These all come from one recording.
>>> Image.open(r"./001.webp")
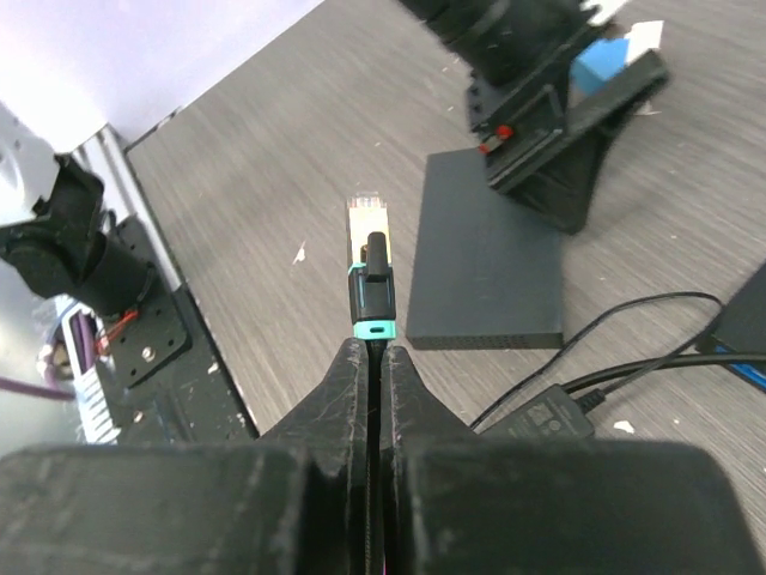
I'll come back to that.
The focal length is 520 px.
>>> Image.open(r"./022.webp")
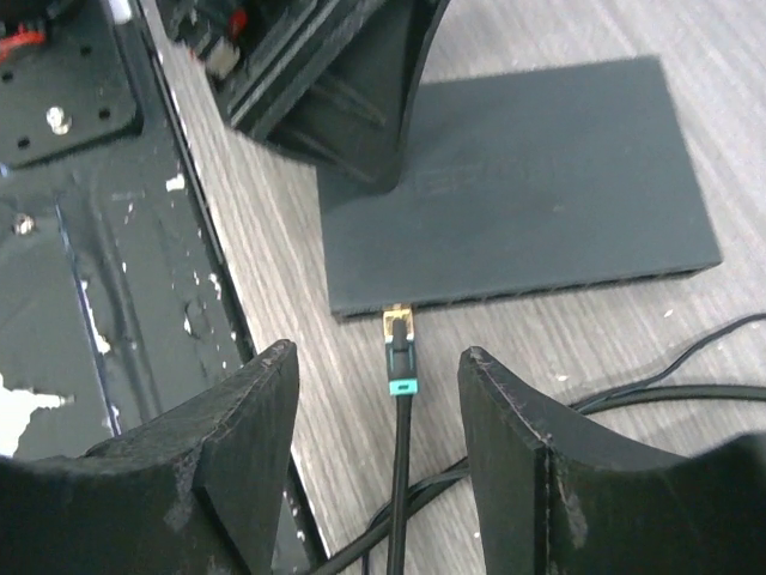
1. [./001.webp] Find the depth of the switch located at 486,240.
355 millimetres
